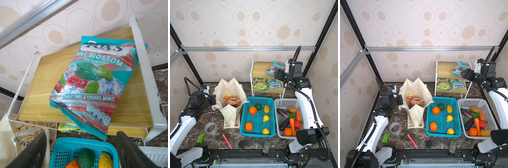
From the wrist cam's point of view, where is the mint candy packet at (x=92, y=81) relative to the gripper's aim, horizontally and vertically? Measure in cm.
1.9 centimetres to the right / 2.5 centimetres up

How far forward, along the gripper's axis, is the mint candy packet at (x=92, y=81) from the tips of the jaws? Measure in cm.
6.7 centimetres

